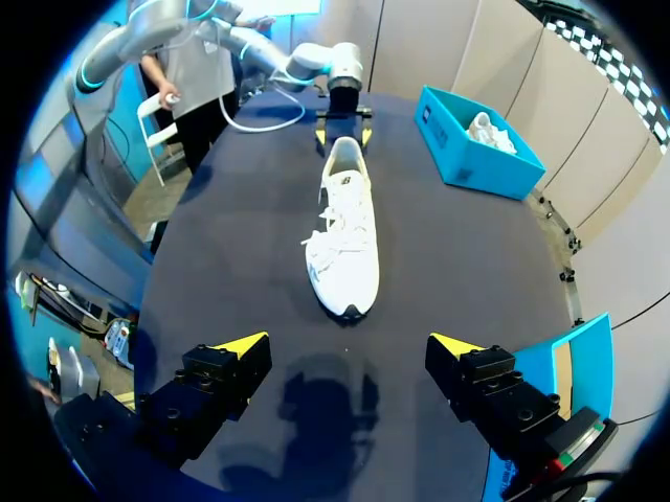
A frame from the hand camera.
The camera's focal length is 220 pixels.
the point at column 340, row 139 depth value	12.9in.
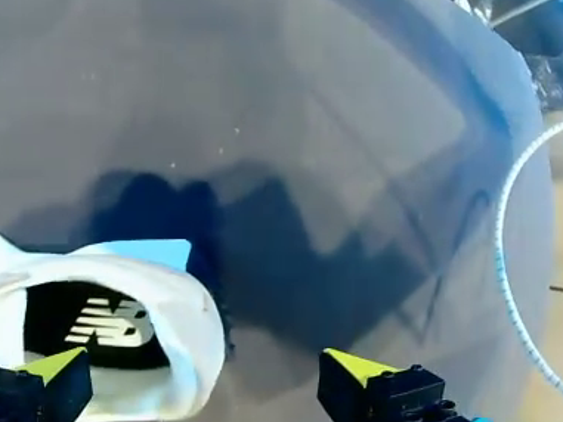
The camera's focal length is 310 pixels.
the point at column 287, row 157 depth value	9.4in.
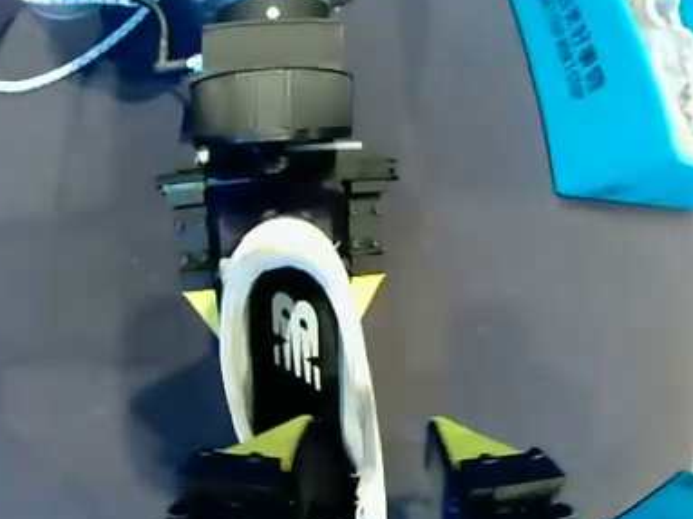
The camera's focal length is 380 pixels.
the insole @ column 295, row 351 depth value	9.0in.
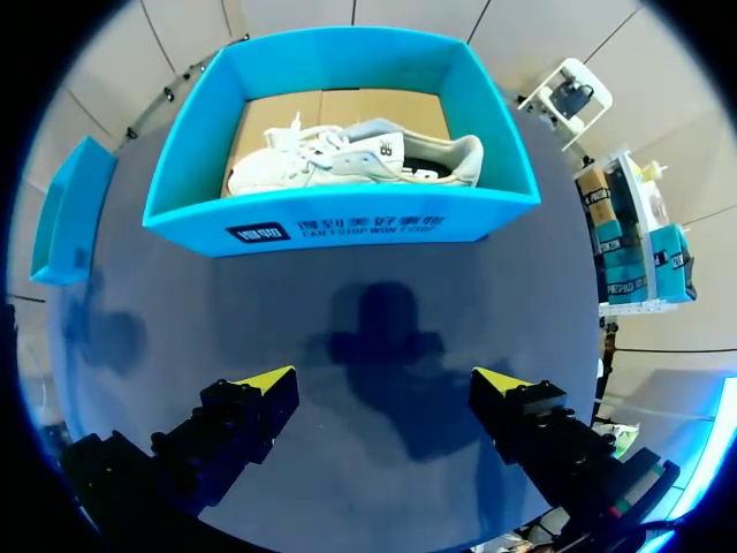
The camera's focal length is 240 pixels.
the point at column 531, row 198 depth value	7.3in.
